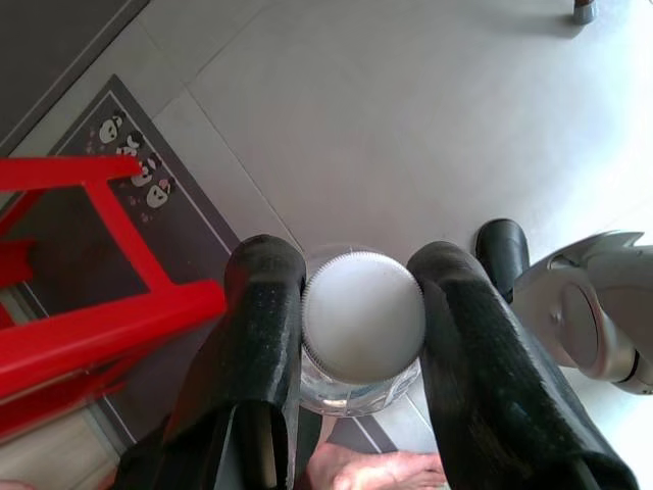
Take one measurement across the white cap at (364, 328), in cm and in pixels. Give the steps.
True span: about 2.6 cm
Edge pixels: (364, 252), (364, 382)
Apparent span = 382 - 252 = 130 px
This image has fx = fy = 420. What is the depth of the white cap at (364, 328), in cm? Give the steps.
Distance = focal length * true span / apparent span = 420 * 2.6 / 130 = 8.4 cm
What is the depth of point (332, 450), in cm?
68.0
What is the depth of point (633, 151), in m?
0.55
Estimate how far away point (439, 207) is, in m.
0.62
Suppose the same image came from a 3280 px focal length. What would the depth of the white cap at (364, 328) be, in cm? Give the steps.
Distance = focal length * true span / apparent span = 3280 * 2.6 / 130 = 65.6 cm
